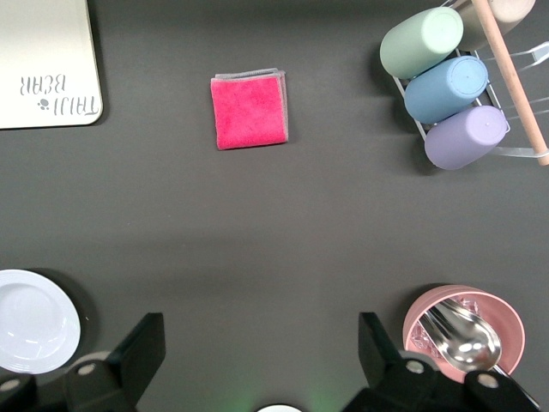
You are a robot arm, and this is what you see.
If you measured straight from the surface at (292, 275) to the surface at (262, 281) with a ruler, what would you get?
Answer:
59 mm
please estimate depth for the surface at (303, 295)
Answer:
637 mm
Is the surface at (59, 123) nearer than 400 mm to the camera or not?
Answer:
no
From where this photo was taken, how far away is the surface at (154, 279)?
Answer:
639 mm
Depth to the surface at (525, 155), please.
Answer:
447 mm
What's the depth to the surface at (292, 275)?
Answer:
629 mm
Give an estimate of the distance between the surface at (460, 372) and the surface at (525, 155).
Answer:
393 mm
